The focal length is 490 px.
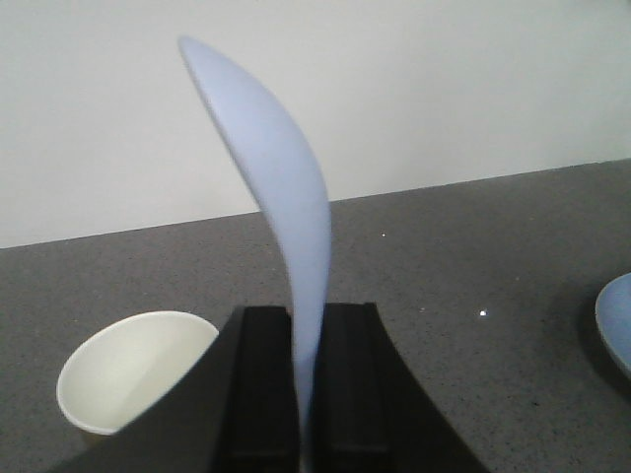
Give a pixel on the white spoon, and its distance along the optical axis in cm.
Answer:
[281,177], 9.0 cm

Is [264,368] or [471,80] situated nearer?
[264,368]

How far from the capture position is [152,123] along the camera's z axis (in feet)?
2.036

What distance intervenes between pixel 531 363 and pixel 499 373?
0.111 feet

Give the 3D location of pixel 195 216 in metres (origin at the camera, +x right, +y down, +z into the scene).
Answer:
(-0.154, 0.001, 0.690)

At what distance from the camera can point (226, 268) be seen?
1.912ft

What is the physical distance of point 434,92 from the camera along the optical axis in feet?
2.263

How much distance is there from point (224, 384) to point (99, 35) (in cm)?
58.2

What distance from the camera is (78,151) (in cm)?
61.4

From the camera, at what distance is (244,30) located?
598 millimetres

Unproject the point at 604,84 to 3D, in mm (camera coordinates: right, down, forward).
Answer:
(453, -199, 746)

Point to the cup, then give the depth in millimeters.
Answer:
[129,370], 313 millimeters

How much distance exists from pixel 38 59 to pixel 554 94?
69.6 centimetres

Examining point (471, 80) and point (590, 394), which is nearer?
point (590, 394)

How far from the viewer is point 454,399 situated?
40.0cm

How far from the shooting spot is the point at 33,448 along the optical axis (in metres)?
0.376

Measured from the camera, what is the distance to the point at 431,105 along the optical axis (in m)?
0.698

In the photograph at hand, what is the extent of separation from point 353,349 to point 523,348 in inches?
16.05

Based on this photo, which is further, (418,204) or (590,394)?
(418,204)
